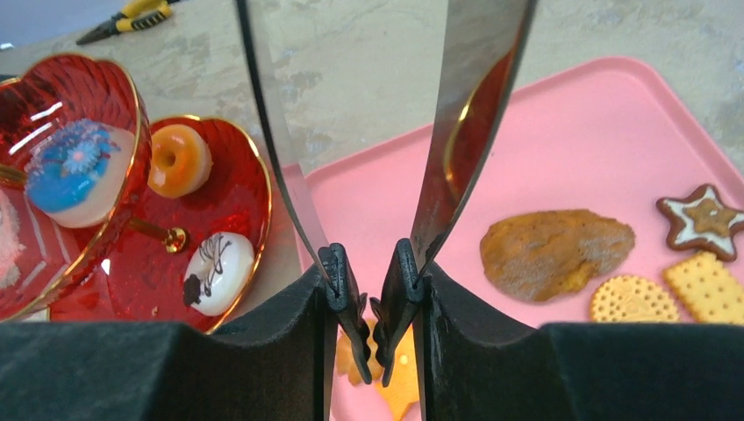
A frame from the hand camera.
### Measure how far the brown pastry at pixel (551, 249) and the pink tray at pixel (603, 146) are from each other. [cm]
The pink tray at pixel (603, 146) lies at a distance from the brown pastry at pixel (551, 249) of about 10.0 centimeters.

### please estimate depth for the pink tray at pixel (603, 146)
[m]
The estimated depth of the pink tray at pixel (603, 146) from the camera is 0.284 meters.

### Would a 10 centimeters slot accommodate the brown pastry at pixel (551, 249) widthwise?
yes

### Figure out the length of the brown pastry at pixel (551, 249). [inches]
At full length, the brown pastry at pixel (551, 249) measures close to 3.9 inches.

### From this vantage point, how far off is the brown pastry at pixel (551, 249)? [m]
The z-distance from the camera to the brown pastry at pixel (551, 249) is 0.247 meters.

